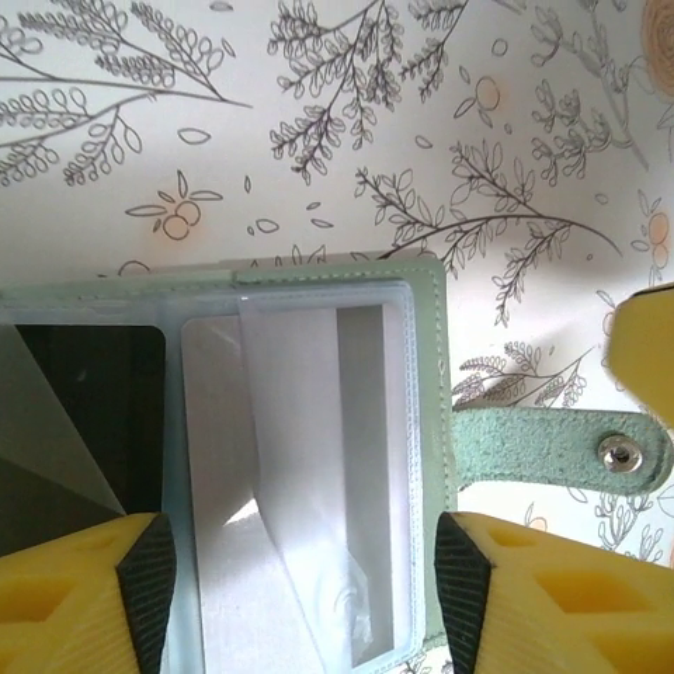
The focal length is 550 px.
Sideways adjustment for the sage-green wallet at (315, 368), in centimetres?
right: 0.3 centimetres

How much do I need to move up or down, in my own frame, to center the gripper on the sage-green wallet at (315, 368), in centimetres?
up: 1.3 centimetres

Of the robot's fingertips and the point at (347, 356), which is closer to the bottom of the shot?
the robot's fingertips

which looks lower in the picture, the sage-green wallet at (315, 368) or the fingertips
the fingertips

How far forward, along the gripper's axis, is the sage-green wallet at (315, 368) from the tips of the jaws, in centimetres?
3.6 centimetres

